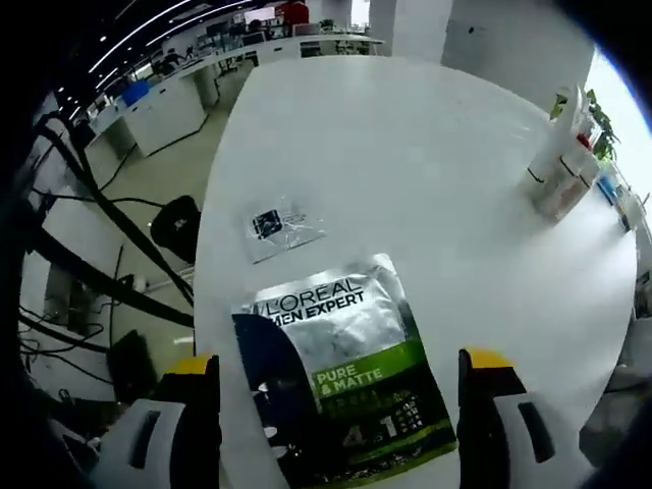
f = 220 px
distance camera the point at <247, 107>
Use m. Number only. 0.269
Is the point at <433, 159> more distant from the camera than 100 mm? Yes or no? yes
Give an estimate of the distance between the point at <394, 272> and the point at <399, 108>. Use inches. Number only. 11.2
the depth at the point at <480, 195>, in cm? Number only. 18.2
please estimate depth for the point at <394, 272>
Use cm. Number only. 14.1
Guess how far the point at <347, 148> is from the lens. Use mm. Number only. 206
